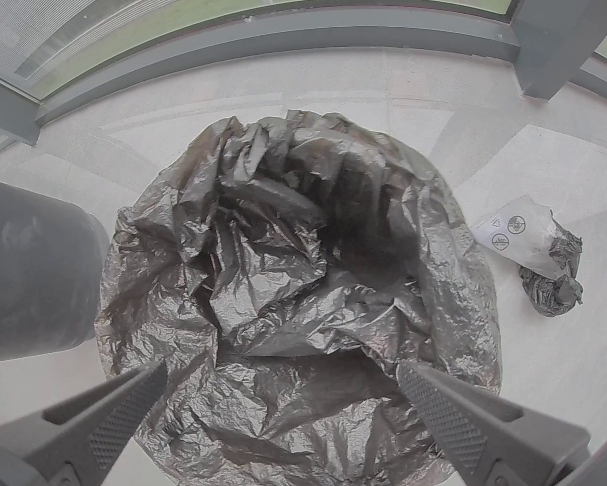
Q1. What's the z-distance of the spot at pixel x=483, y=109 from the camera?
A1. 0.345 m

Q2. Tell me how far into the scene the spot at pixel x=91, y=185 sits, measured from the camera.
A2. 0.449 m

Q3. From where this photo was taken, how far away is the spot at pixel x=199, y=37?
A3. 0.388 m

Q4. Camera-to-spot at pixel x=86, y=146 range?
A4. 0.476 m

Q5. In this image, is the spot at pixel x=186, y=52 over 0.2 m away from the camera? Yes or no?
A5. yes

